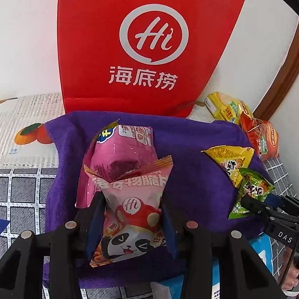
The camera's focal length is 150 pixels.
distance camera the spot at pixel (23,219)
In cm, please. around 11.6 centimetres
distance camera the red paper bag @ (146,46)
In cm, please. around 15.5 centimetres
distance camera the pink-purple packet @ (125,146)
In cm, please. around 14.4 centimetres
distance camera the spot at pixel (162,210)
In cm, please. around 10.3 centimetres
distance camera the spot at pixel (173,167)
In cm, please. around 22.2 centimetres
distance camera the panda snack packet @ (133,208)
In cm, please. around 10.3 centimetres
